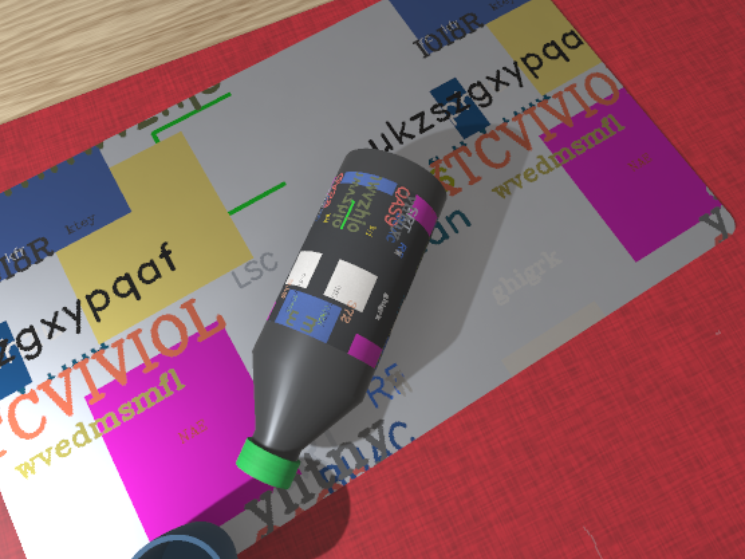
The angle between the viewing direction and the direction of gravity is 13 deg.
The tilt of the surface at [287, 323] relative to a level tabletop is 35 deg.
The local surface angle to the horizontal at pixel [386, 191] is 1 deg.
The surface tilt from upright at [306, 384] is 62 deg.
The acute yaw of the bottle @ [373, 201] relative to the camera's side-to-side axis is 67 deg.
